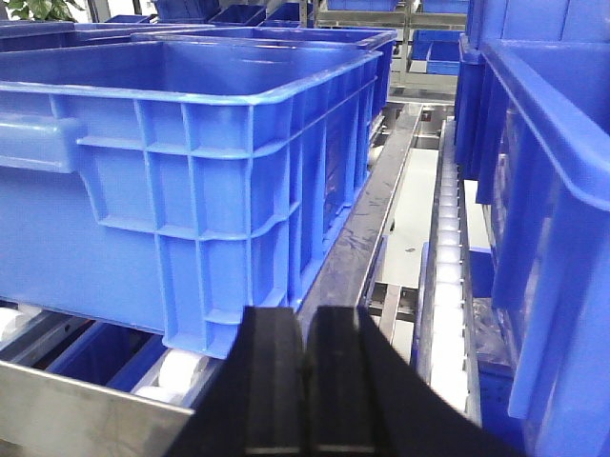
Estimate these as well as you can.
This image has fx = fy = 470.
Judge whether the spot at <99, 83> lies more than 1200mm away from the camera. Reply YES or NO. NO.
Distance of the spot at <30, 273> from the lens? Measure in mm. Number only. 337
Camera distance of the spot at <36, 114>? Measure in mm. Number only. 273
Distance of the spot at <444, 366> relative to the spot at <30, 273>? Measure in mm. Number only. 291
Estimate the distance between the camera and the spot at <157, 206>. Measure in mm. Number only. 274
